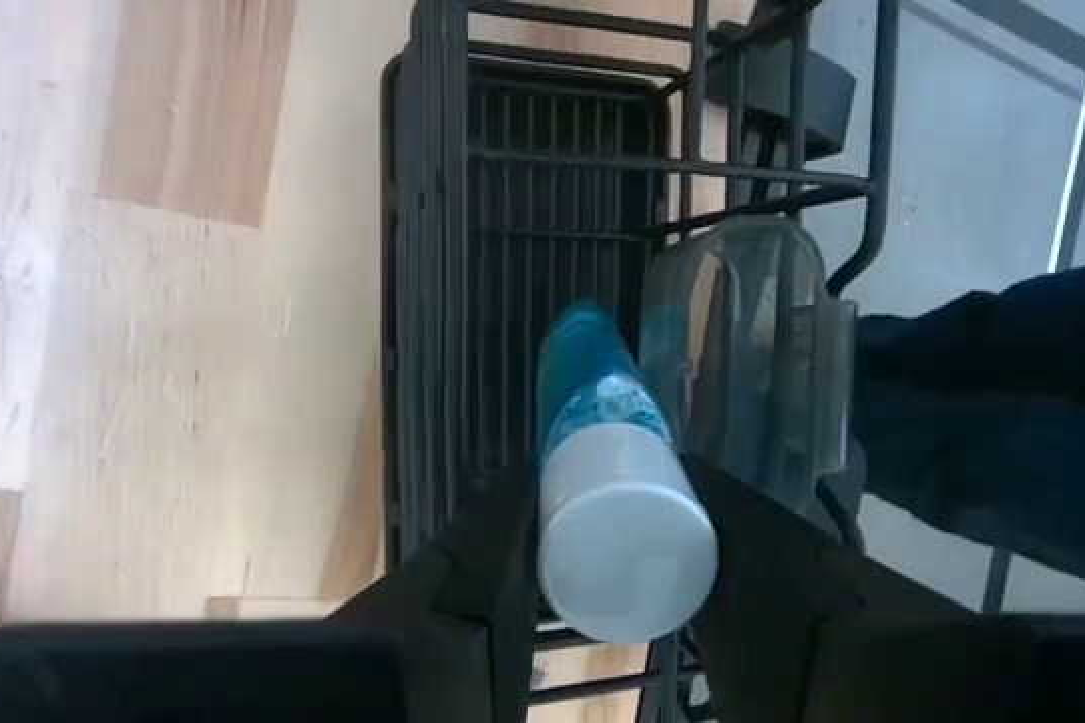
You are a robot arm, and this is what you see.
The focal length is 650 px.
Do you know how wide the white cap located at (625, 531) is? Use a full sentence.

The width across the white cap located at (625, 531) works out to 2.1 cm.

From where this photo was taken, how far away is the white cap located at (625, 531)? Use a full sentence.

The camera is separated from the white cap located at (625, 531) by 8.0 cm.

